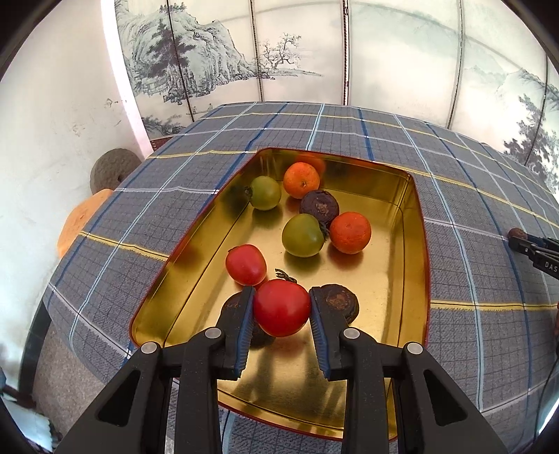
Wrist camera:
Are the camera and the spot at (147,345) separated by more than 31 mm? yes
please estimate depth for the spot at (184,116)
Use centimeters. The camera is 116.7 cm from the spot at (184,116).
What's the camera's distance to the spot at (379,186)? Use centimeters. It's roughly 21.9 cm from the lens.
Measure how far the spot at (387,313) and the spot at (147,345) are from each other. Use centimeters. That's roughly 16.3 cm.
